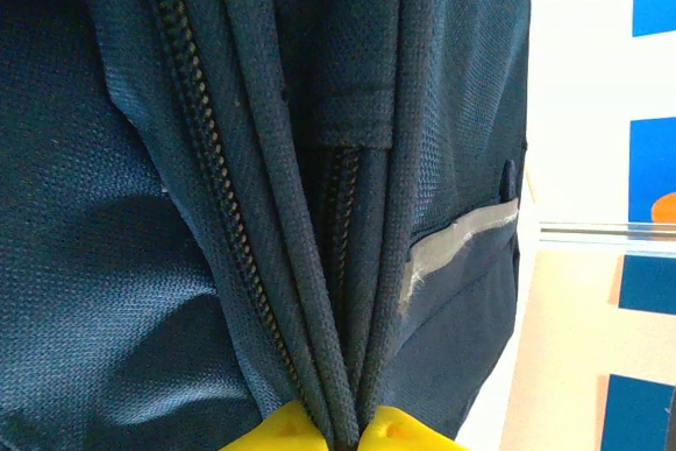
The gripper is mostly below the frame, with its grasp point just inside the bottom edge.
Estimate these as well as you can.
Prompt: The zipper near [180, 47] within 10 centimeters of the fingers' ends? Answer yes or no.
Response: yes

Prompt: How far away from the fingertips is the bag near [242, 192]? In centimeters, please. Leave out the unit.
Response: 5.4

